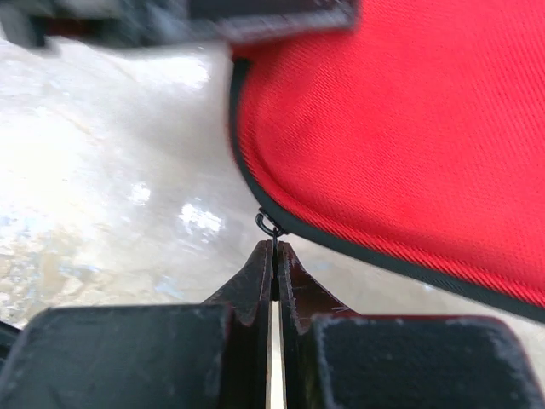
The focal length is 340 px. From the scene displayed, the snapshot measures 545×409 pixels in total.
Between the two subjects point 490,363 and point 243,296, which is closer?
point 490,363

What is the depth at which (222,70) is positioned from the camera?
0.647 ft

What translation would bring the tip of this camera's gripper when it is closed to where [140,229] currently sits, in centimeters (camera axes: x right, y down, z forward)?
(-8.6, -0.5, 6.1)

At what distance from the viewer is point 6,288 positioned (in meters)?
0.221

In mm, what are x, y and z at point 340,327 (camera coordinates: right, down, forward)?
(6, 12, 33)

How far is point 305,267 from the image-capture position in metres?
0.206

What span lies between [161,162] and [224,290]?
0.454 ft

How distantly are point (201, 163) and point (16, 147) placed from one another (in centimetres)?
12.0

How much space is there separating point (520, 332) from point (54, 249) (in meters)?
0.297

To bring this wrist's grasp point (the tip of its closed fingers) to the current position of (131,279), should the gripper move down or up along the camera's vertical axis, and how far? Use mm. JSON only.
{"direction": "down", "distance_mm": 27}

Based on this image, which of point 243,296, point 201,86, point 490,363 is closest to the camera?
point 490,363

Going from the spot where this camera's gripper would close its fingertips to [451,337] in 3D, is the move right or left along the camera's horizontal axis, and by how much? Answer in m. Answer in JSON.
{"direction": "right", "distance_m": 0.018}

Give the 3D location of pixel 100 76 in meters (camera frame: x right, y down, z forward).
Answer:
(-0.109, -0.081, 0.202)

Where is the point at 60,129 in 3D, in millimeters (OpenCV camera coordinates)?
(-137, -50, 207)

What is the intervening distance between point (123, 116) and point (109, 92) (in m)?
0.017

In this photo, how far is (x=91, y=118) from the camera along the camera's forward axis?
205mm

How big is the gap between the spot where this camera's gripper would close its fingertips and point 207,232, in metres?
0.073

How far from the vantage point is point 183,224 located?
208mm

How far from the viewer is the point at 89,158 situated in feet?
0.683

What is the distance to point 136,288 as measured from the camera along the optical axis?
215mm

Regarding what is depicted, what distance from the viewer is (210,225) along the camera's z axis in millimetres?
207

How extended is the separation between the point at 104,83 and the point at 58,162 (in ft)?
0.189

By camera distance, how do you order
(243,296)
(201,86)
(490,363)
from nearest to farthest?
(490,363)
(243,296)
(201,86)

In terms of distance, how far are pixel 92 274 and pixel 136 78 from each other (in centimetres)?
12.7

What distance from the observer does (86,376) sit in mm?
30

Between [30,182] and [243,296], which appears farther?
[30,182]

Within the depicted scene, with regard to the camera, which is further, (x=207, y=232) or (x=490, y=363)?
(x=207, y=232)
